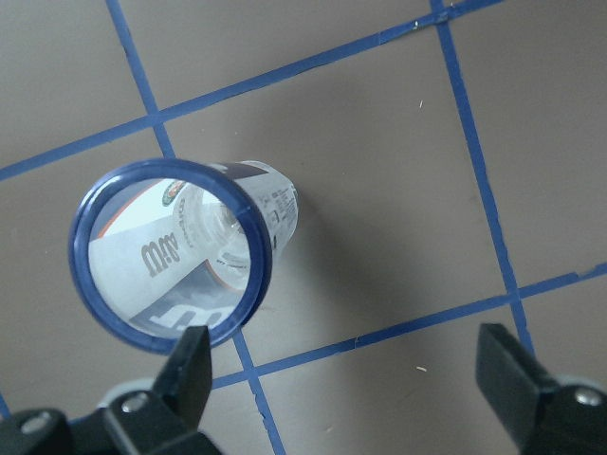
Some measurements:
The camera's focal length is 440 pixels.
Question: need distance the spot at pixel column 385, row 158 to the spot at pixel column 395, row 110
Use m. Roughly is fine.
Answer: 0.04m

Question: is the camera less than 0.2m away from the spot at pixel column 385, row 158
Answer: no

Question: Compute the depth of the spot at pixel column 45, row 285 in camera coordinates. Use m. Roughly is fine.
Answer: 0.40m

